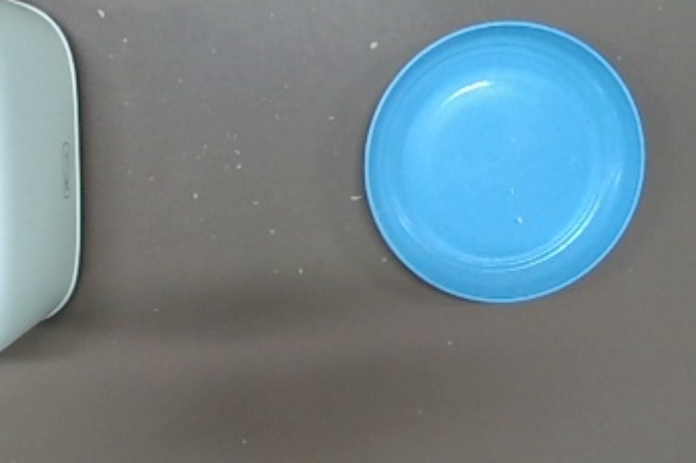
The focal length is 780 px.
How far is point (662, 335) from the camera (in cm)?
58.9
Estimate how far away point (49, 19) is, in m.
0.542
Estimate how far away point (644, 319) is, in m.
0.588
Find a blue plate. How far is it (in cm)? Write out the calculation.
Pixel: (504, 153)
Endpoints: (504, 23), (504, 301)
Size in the image = 301 - 23 = 278 px
Physical size ≈ 19.9 cm
Depth = focal length · physical size / size in the image = 780 · 19.9 / 278 = 55.8 cm
